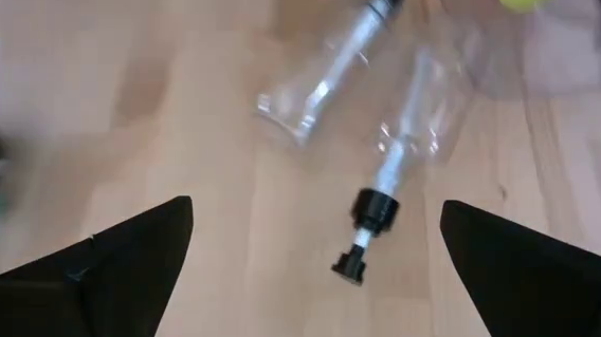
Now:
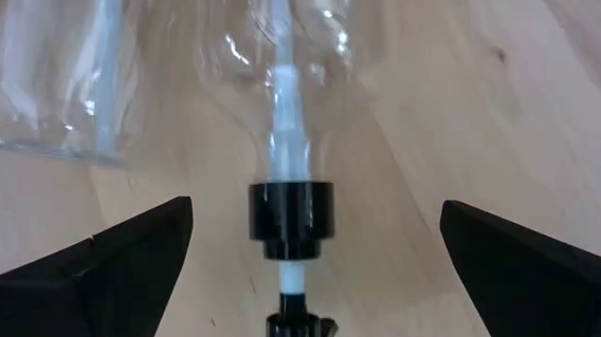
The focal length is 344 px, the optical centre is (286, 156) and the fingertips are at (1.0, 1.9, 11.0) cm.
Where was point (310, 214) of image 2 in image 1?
[383, 213]
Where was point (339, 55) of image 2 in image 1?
[425, 150]
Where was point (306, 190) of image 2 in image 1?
[386, 201]
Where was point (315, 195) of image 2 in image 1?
[390, 206]
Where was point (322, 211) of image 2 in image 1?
[390, 216]
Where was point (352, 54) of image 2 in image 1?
[434, 153]
